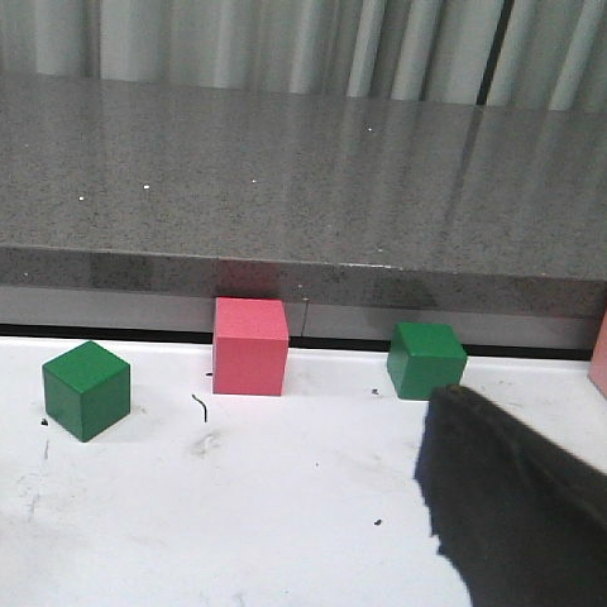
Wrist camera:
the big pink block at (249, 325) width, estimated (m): 0.059
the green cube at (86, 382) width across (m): 0.073
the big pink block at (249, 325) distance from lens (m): 0.512
